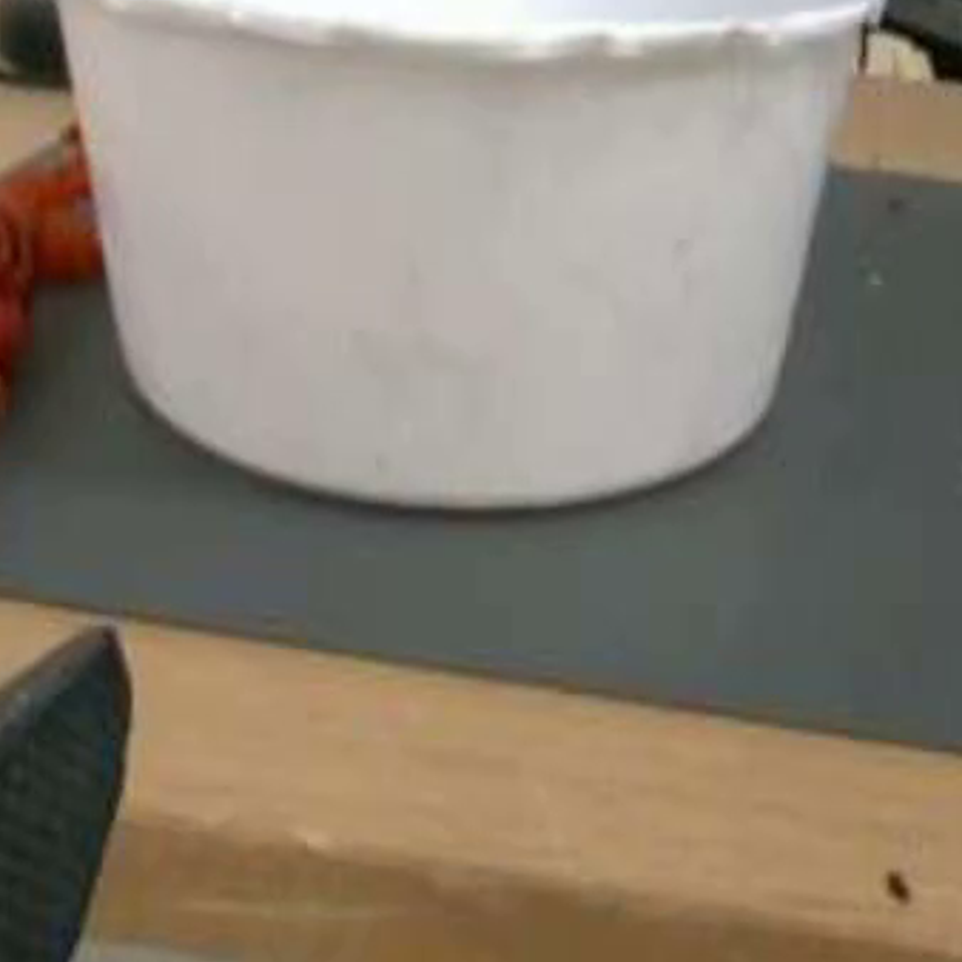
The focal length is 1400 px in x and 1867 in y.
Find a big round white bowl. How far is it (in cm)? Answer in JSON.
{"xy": [462, 157], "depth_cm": 28.8}
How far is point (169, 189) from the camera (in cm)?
31.3
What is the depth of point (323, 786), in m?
0.249
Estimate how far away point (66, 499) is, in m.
0.327
